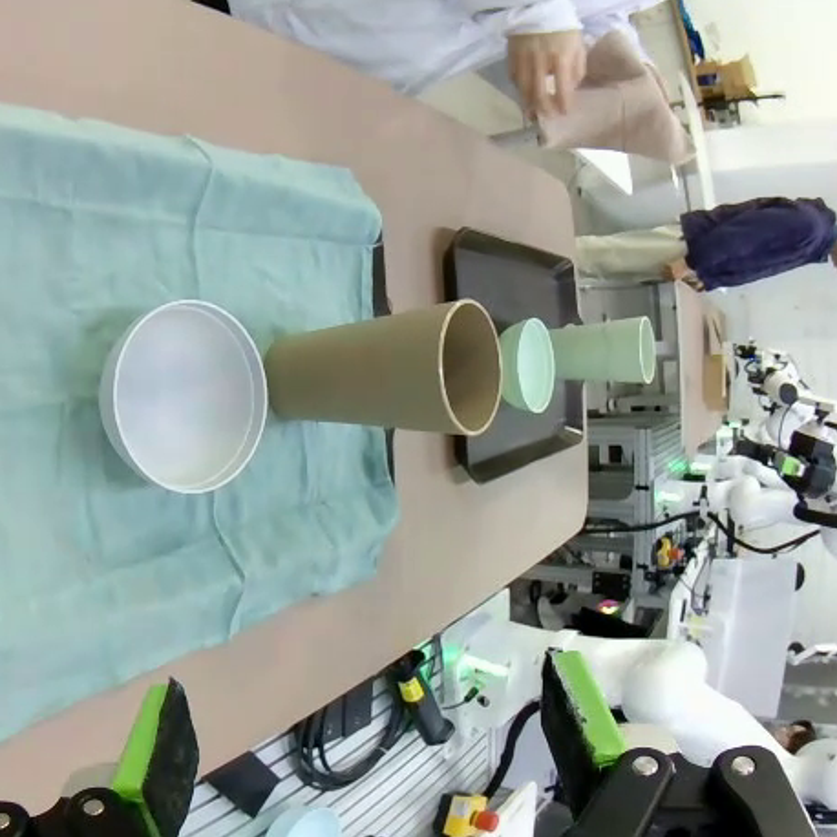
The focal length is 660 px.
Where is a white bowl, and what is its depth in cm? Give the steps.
Position in the image: (183, 384)
Endpoints: (182, 300), (182, 492)
Apparent size = 492 - 300 = 192 px
Physical size ≈ 12.2 cm
Depth = focal length × physical size / apparent size = 660 × 12.2 / 192 = 41.9 cm
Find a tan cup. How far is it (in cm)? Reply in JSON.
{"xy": [419, 368], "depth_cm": 39.6}
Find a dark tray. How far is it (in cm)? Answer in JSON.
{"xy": [518, 280], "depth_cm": 88.3}
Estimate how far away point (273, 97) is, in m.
0.55
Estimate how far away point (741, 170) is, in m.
2.98
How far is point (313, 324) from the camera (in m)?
0.57
